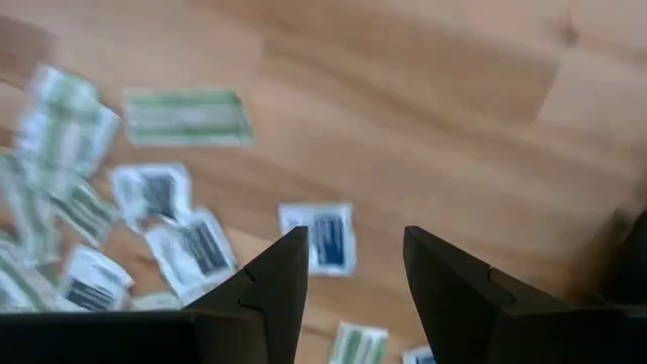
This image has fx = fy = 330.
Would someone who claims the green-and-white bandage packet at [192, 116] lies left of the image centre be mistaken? no
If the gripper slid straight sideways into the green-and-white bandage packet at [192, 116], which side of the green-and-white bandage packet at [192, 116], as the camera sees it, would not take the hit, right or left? left
